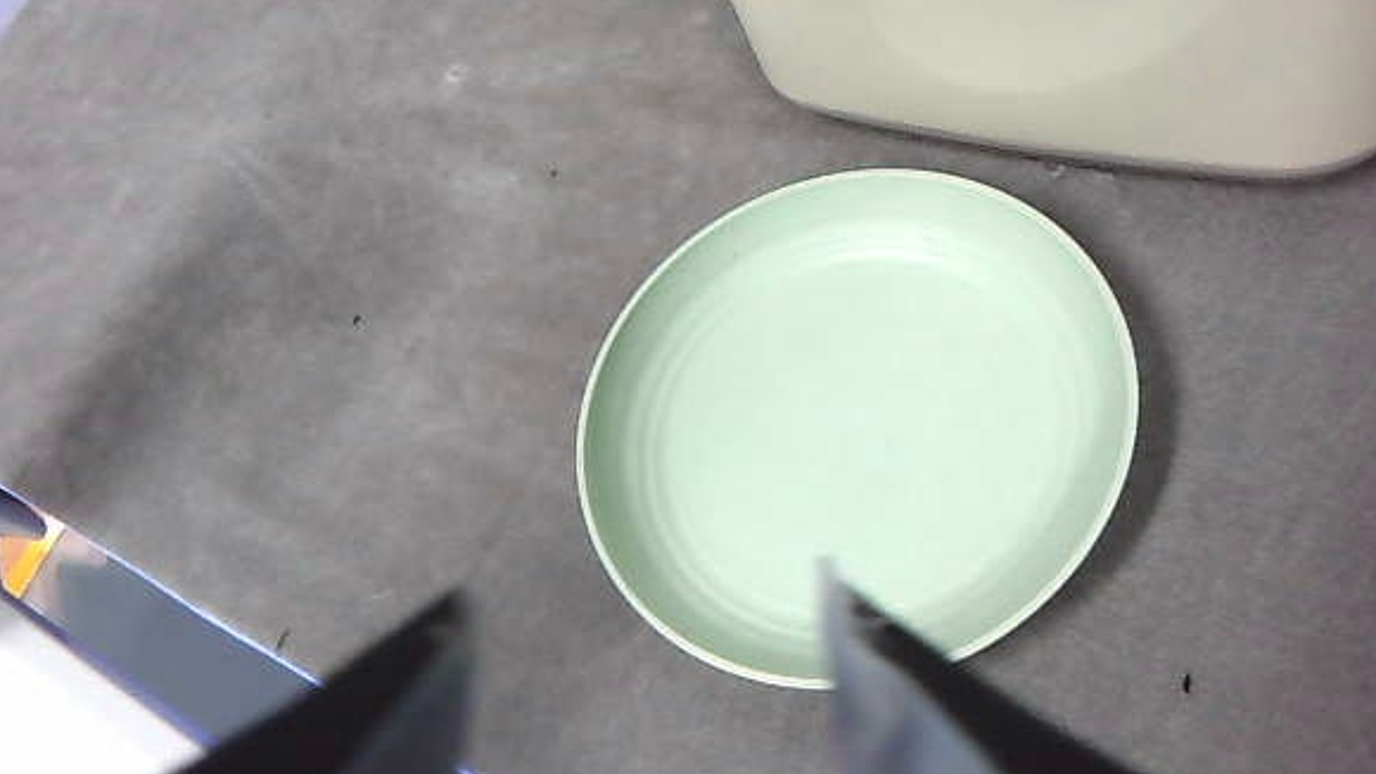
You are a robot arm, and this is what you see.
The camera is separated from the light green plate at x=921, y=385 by 38cm.
